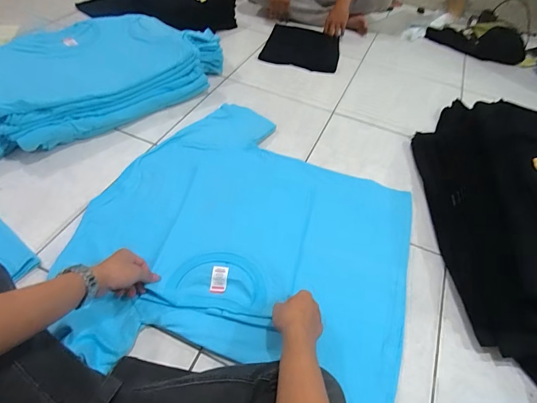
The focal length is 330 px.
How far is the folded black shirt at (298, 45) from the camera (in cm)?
138.6
